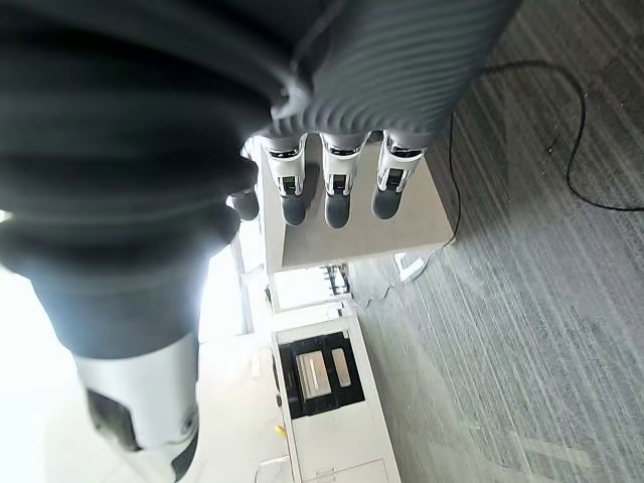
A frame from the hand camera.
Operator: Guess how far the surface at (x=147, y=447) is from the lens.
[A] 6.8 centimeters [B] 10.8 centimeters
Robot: [A]
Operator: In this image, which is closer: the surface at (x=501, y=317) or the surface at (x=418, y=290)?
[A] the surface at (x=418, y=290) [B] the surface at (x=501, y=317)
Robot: [B]
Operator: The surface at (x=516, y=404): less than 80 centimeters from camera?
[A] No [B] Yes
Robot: [A]
